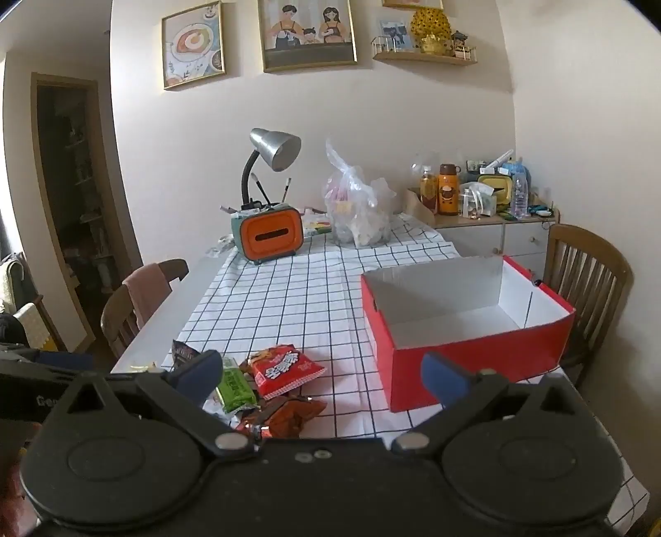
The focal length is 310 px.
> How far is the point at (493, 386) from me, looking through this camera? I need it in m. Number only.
0.075
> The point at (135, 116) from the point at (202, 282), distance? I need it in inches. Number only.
37.0
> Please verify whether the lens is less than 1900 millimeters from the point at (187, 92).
Yes.
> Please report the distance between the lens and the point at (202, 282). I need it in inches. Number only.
32.2
